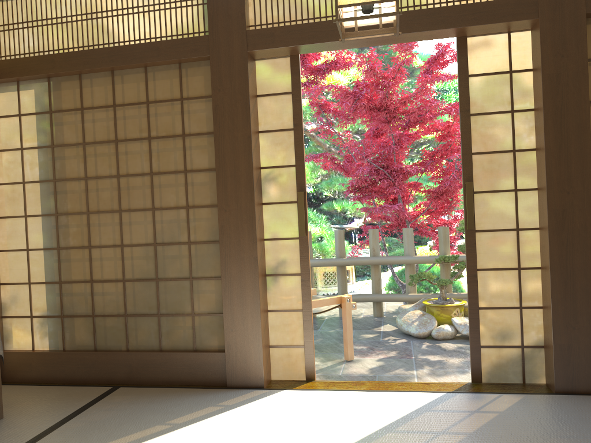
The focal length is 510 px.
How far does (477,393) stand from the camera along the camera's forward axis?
3.09 metres

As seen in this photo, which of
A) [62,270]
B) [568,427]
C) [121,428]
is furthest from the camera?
[62,270]

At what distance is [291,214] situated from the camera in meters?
3.53

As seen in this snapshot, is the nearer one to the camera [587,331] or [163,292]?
[587,331]

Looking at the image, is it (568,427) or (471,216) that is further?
(471,216)

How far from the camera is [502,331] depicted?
329 centimetres

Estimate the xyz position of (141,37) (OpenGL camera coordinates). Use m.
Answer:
(-1.08, 1.29, -3.59)

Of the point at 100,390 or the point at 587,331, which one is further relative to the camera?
the point at 100,390

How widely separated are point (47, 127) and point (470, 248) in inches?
122

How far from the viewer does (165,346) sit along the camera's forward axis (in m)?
3.62

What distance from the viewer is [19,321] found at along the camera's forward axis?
3833 mm

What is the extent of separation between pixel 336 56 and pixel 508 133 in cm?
375

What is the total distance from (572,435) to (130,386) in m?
2.71

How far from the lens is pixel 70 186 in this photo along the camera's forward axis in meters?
3.72

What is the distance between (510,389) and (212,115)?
262 centimetres

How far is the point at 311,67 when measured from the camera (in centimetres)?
664

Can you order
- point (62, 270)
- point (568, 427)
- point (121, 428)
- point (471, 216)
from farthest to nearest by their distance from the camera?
1. point (62, 270)
2. point (471, 216)
3. point (121, 428)
4. point (568, 427)

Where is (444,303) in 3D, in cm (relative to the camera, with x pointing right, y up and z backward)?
(150, -83, -518)

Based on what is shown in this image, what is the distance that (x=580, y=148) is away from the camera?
2.99m

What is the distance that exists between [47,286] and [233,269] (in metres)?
1.48

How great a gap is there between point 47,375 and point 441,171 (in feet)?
16.9

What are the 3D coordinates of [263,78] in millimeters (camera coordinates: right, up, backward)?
(-222, 990, -3546)

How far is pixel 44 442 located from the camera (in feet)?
8.87
